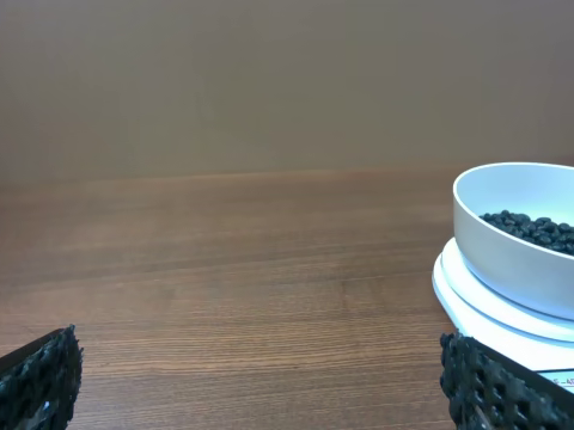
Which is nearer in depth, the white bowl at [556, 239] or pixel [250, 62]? white bowl at [556, 239]
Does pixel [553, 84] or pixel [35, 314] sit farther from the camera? pixel [553, 84]
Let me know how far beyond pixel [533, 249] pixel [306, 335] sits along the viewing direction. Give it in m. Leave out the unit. 0.071
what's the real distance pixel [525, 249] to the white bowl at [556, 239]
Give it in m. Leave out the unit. 0.118
